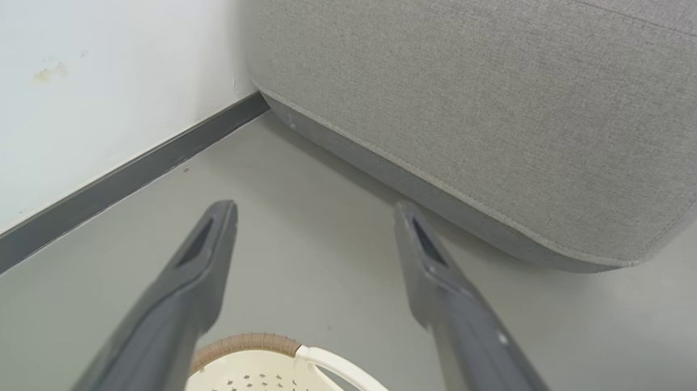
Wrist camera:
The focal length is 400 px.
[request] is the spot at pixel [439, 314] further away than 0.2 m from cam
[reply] No.
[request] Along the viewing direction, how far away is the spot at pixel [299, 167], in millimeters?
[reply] 646 mm.
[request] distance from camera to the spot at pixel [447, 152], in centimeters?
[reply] 43.3 cm.
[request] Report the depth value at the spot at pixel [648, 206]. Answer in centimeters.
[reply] 35.2 cm.
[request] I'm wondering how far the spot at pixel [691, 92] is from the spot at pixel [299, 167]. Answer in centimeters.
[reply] 48.0 cm.
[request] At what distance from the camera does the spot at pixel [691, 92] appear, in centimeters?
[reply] 30.1 cm.
